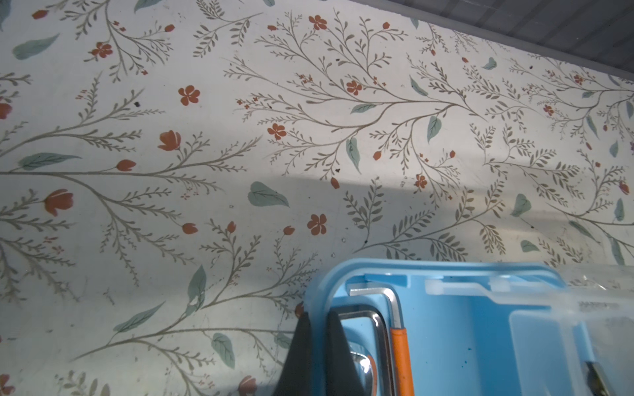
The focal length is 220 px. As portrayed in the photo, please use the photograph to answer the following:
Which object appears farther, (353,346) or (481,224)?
(481,224)

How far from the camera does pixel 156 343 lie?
0.452 feet

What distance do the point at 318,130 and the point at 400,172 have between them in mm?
84

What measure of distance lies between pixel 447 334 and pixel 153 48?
0.308 metres

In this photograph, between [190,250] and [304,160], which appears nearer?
[190,250]

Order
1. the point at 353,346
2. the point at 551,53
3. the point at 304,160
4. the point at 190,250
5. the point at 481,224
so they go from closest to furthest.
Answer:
the point at 353,346, the point at 190,250, the point at 304,160, the point at 481,224, the point at 551,53

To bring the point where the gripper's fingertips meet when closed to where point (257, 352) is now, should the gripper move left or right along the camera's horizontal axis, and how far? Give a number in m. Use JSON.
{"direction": "left", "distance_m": 0.039}

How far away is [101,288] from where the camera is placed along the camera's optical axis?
0.138 meters

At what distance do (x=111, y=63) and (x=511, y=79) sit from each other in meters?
0.417

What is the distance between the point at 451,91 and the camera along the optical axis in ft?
0.813

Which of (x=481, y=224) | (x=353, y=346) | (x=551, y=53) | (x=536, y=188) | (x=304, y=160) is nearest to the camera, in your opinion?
(x=353, y=346)

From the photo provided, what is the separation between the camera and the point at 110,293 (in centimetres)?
13.9

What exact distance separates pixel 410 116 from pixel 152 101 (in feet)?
0.753

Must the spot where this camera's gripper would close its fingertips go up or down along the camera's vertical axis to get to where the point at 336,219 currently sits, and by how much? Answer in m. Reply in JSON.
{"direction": "up", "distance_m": 0.035}

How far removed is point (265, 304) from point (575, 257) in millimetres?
313

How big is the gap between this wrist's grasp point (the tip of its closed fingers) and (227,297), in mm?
85

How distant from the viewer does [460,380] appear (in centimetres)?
15.8

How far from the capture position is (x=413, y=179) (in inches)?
8.22

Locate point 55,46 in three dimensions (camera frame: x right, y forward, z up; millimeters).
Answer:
(-196, 166, 107)

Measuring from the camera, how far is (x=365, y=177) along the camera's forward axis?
198 millimetres

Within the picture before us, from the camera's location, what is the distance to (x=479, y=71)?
0.267 m

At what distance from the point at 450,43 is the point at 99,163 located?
36.5 cm

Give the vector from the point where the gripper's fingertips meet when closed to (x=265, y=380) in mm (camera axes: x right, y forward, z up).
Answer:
(-33, 52, -61)

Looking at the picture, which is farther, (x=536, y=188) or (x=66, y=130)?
(x=536, y=188)

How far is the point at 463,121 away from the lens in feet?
0.789

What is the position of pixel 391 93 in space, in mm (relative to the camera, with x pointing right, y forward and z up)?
(76, 228, 100)

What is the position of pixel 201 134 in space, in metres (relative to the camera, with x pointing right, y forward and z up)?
(-0.091, 0.175, 0.047)
